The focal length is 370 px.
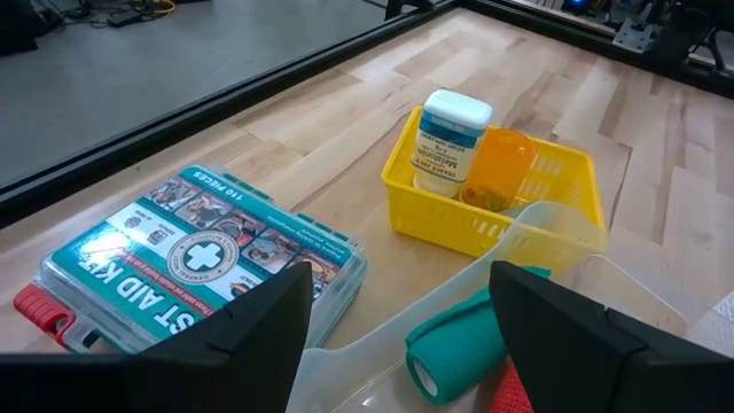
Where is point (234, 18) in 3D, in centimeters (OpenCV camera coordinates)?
(-94.7, -133.5, 257.2)

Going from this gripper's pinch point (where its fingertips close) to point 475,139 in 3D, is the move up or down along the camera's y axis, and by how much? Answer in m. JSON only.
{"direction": "up", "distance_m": 0.070}

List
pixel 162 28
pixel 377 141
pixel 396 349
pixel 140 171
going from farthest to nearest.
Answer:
pixel 162 28
pixel 377 141
pixel 140 171
pixel 396 349

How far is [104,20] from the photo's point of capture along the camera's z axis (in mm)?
2259

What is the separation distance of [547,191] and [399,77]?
0.249m

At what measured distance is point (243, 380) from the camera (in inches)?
2.46

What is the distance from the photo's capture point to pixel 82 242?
19.4cm

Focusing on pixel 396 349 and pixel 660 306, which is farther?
pixel 660 306

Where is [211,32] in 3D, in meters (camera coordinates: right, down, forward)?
(-1.026, -1.148, 2.383)

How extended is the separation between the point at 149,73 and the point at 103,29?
2.139ft

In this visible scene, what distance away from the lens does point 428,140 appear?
27.9cm

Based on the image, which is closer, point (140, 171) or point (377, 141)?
point (140, 171)

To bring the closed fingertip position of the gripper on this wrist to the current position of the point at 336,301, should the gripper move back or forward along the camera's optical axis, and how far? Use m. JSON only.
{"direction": "forward", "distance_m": 0.091}

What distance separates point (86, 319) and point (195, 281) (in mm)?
56

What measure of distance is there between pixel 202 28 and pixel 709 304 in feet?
9.253

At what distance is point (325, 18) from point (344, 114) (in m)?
2.738

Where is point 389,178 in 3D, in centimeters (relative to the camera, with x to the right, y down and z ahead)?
(1.3, -2.2, 25.6)

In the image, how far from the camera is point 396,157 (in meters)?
0.270

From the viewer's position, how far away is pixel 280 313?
0.257 feet

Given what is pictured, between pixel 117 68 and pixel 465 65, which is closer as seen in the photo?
pixel 465 65

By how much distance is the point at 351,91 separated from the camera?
0.435m

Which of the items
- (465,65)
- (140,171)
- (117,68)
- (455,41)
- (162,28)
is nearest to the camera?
(140,171)

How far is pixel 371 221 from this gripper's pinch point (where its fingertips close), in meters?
0.186

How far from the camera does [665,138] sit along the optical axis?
0.453m

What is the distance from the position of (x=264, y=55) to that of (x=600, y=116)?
2.164m

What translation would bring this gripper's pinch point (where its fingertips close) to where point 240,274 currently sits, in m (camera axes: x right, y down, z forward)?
(-0.077, 0.014, 0.081)

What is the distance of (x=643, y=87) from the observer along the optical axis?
55.2 centimetres
